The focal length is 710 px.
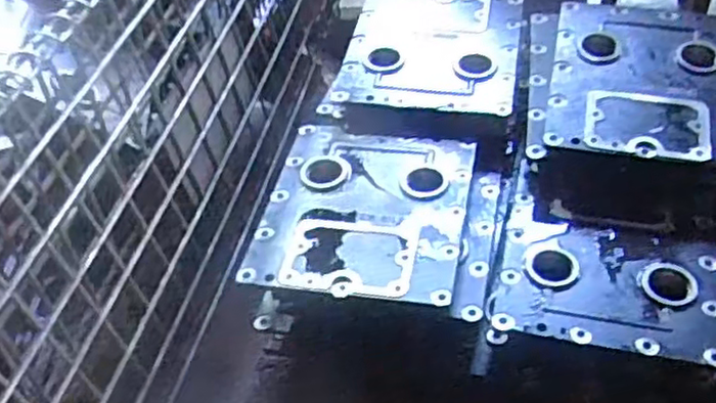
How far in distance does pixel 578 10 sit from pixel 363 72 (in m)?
0.292

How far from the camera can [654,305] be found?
67.9 cm

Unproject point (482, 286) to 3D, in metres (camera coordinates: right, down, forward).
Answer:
(0.126, 0.087, 0.711)

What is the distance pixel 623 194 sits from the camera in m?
0.754

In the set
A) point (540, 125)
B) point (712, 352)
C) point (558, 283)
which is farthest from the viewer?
point (540, 125)

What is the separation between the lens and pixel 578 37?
0.877m

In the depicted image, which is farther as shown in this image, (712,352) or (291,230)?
(291,230)

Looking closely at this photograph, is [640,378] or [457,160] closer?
[640,378]

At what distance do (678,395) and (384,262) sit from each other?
331 mm

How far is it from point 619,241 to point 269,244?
367 millimetres

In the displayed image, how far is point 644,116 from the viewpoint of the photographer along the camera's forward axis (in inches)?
31.14

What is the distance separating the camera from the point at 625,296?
2.269ft

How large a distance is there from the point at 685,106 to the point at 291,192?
459 mm

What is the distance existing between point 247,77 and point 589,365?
0.577 m

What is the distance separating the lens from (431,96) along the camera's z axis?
0.871m

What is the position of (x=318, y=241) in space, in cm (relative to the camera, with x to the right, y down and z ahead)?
(-4.0, 4.2, 73.7)

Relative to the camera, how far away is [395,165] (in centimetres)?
82.6

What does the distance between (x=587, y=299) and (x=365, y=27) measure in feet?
1.615

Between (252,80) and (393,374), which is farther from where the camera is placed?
(252,80)

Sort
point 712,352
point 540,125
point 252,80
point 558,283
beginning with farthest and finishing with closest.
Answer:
point 252,80
point 540,125
point 558,283
point 712,352

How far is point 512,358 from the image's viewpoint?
77.7cm

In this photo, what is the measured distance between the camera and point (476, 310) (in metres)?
0.691

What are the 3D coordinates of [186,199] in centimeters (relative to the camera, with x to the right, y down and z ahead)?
(-19.3, -0.1, 82.4)
